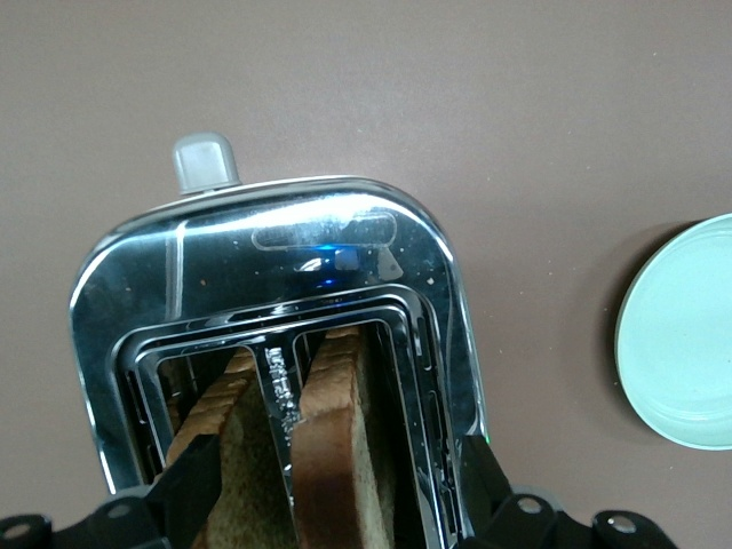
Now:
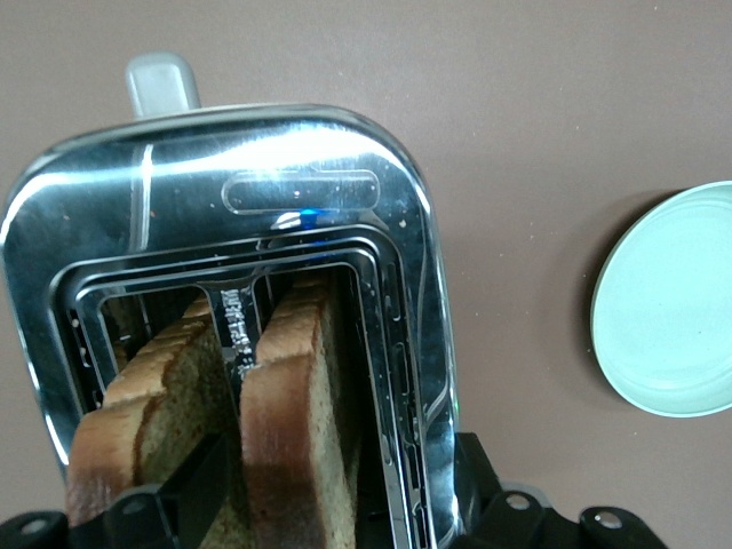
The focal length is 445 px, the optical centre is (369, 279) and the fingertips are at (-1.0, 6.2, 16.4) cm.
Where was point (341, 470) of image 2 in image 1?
[379, 516]
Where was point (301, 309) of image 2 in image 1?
[337, 362]
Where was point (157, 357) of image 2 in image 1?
[209, 418]
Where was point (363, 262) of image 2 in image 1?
[394, 317]
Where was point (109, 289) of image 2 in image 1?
[164, 352]
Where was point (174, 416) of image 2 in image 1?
[226, 476]
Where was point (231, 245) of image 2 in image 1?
[273, 307]
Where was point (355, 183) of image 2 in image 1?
[385, 247]
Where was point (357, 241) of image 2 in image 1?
[388, 299]
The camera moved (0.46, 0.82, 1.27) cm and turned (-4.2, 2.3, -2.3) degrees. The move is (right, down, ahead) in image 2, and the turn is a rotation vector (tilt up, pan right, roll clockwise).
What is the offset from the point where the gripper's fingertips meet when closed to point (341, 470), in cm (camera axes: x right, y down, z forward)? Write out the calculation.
Match in image 1: (379, 516)
Lens distortion: small, but there's too little parallax to triangulate reliably
Depth by eye ≈ 15.5 cm
Right of the camera = (x - centre x) × depth / focal length = (341 - 369) × 15.5 / 445 = -1.0 cm
Down from the camera = (y - centre y) × depth / focal length = (470 - 279) × 15.5 / 445 = 6.7 cm
From the fingertips = (right, down, depth) - fingertips = (-1.0, 6.7, 15.5) - (-1.0, 6.2, 16.4) = (0.0, 0.5, -0.9) cm
Would closing now pinch that exact spot? yes
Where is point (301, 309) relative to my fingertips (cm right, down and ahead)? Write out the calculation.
Match in image 1: (337, 362)
Lens distortion: small
Without the rotation = (337, 362) rotated by (4.2, -2.3, 2.3) degrees = (317, 327)
Parallax in y = 327 - 309 = 18 px
Pixels from centre = 327 - 279 = 48 px
Depth = (focal length × move down - pixels from centre × move ahead) / parallax = (445 × 0.82 - 48 × 1.27) / 18 = (364.9 - 60.96) / 18 = 303.94 / 18 = 16.9 cm
Right of the camera = (x - centre x) × depth / focal length = (301 - 369) × 16.9 / 445 = -2.6 cm
Down from the camera = (y - centre y) × depth / focal length = (309 - 279) × 16.9 / 445 = 1.1 cm
From the fingertips = (right, down, depth) - fingertips = (-2.6, 1.1, 16.9) - (-1.0, 6.2, 16.4) = (-1.6, -5.1, 0.5) cm
Would closing now pinch that exact spot? no
